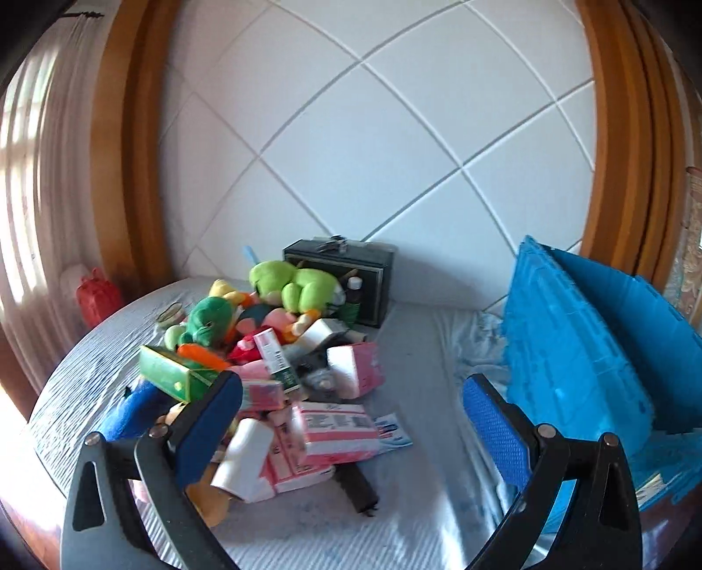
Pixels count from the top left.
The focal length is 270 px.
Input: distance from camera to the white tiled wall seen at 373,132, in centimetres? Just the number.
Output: 62.0
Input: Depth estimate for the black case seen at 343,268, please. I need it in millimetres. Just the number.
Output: 638
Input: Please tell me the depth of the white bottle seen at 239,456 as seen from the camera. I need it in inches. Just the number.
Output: 9.6
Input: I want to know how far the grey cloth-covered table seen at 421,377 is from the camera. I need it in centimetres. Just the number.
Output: 53.7
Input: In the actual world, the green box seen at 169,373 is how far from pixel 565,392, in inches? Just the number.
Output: 20.1
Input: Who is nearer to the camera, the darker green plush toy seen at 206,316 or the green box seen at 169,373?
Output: green box
